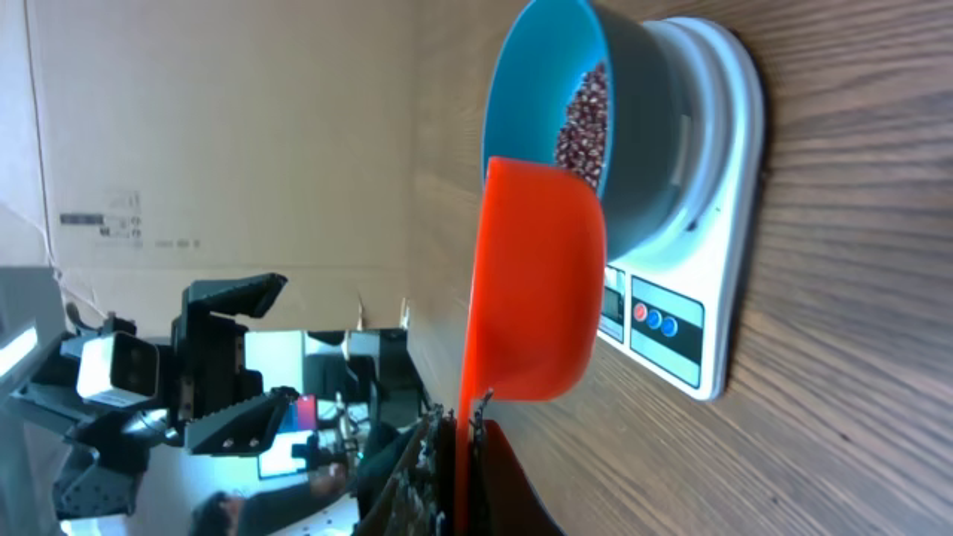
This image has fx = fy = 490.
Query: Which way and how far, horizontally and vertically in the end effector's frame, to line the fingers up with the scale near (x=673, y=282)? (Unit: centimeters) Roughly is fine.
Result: In the gripper's frame, pointing the fingers straight at the scale near (x=673, y=282) calls for a shift of 12 centimeters to the right and 6 centimeters down.
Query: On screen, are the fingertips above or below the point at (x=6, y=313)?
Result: The fingertips appear below the point at (x=6, y=313) in the 2D image.
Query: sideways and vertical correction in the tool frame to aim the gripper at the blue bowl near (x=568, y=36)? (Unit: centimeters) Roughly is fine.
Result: The gripper should go 6 centimeters to the right and 8 centimeters up.
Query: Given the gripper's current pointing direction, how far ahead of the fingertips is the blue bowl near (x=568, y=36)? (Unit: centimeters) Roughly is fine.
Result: I'd say 27 centimeters.
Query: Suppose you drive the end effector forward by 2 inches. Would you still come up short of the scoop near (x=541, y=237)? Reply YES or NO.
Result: NO
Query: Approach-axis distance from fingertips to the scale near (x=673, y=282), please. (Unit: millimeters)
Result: 191 millimeters from the fingertips.
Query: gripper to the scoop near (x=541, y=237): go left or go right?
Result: That's right.
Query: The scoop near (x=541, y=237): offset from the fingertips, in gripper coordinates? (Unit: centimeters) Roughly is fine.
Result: Measured from the fingertips in the gripper frame, the scoop near (x=541, y=237) lies 1 centimeter to the right, 3 centimeters up and 2 centimeters forward.
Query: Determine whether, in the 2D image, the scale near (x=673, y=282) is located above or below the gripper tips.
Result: The scale near (x=673, y=282) appears above the gripper tips in the 2D image.
